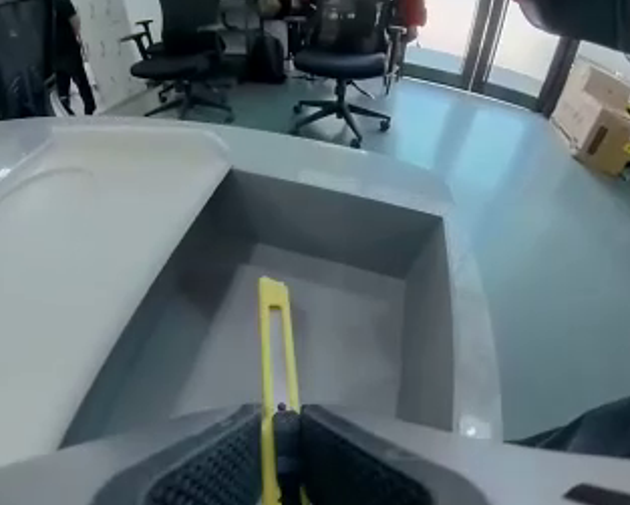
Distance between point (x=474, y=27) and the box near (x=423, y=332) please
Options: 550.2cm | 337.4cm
337.4cm

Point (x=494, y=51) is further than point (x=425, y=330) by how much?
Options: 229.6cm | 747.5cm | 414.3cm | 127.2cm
229.6cm

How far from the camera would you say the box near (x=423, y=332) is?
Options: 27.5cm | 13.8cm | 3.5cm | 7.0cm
13.8cm

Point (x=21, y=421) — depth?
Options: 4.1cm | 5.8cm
5.8cm

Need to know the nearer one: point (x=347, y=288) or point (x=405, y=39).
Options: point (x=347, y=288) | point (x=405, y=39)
point (x=347, y=288)

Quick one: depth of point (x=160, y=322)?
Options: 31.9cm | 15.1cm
15.1cm

